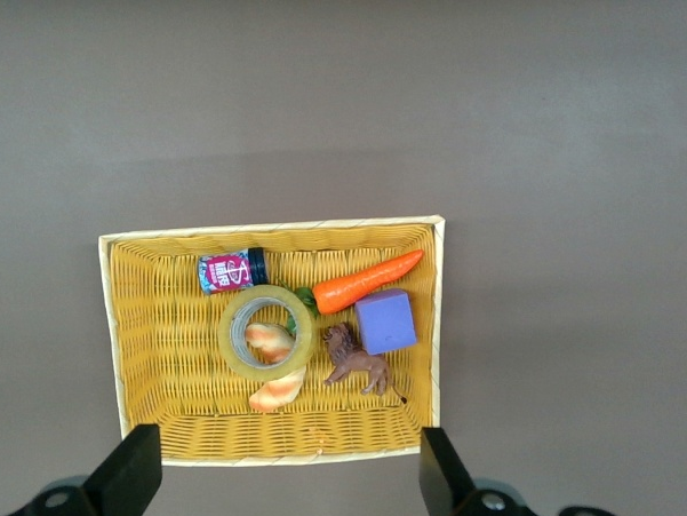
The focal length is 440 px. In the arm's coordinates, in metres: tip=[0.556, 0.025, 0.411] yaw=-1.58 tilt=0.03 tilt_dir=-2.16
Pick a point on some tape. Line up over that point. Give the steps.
Tape: at (231, 339)
Spot straight below the gripper: (304, 281)
Offset right in the image: about -0.086 m
Offset up in the image: about -0.060 m
Image right, in the arm's axes = (cos(yaw), sin(yaw)) = (cos(-1.58), sin(-1.58)) = (-0.009, -1.000)
Image up, in the arm's axes = (-sin(yaw), cos(yaw)) = (1.000, -0.009)
Move = offset right * image right + offset up * image up = -0.086 * (-0.009, -1.000) + (-0.060) * (1.000, -0.009) = (-0.059, 0.087) m
Target = tip + move = (0.556, 0.025) + (-0.059, 0.087) = (0.497, 0.112) m
Distance to move = sqrt((-0.059)^2 + 0.087^2) = 0.105 m
Lined up before moving (within 0.02 m)? 0.105 >= 0.02, so no
